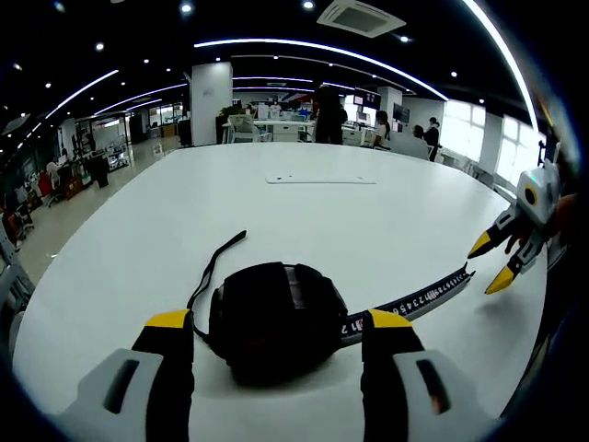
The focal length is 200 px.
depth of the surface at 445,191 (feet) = 2
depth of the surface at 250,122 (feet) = 8
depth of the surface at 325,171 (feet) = 2
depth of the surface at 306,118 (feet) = 14
